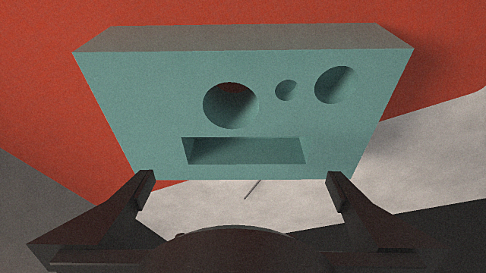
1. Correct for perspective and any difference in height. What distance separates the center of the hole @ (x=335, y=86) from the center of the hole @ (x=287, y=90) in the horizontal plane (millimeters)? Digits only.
33
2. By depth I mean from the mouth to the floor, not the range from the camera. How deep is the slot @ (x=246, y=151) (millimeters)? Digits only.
36
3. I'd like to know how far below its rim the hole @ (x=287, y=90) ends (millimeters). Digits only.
10
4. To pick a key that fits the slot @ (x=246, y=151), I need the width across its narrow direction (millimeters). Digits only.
34
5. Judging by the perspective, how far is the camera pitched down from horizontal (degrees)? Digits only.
48
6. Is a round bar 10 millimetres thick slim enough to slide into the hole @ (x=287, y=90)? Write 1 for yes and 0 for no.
1
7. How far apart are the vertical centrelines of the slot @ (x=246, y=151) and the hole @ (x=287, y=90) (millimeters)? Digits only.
66
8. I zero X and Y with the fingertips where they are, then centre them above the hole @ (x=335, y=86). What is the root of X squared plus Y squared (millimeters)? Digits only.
69
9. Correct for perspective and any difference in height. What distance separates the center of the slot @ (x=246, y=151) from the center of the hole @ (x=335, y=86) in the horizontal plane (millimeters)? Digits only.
88
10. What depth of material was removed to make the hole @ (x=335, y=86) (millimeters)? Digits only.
24
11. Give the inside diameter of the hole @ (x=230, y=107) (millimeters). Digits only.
42
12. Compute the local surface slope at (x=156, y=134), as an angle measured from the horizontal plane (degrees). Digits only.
0
